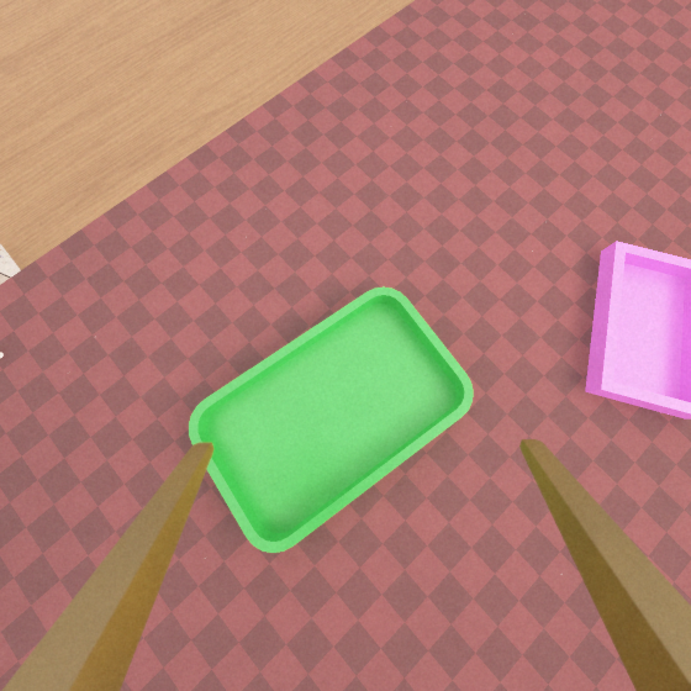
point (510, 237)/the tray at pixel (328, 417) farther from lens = point (510, 237)
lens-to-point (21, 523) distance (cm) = 22
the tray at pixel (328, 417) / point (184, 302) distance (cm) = 14
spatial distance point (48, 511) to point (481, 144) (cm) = 43
